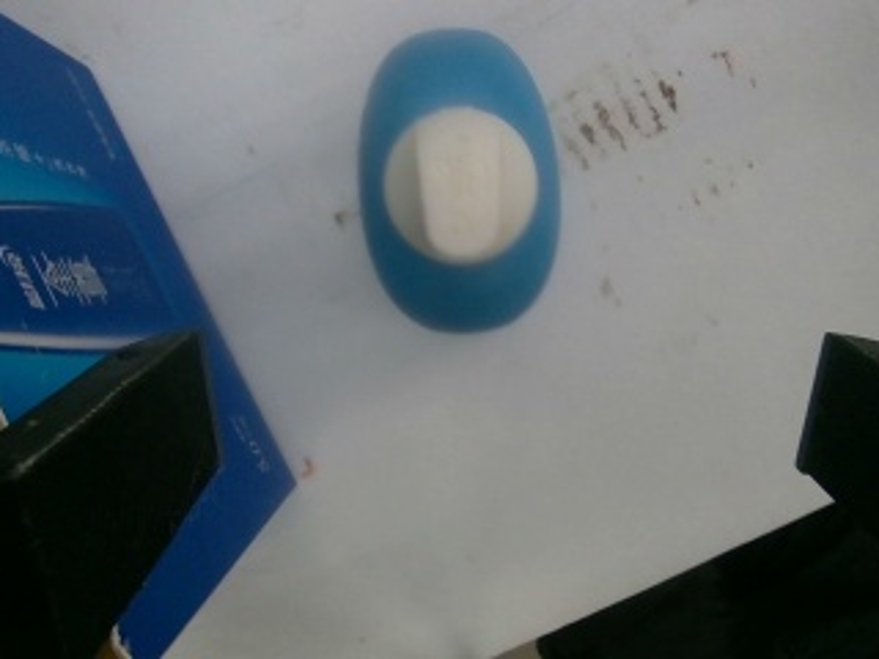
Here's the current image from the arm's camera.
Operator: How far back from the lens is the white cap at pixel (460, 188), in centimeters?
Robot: 11.7
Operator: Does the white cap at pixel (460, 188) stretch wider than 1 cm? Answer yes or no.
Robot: yes
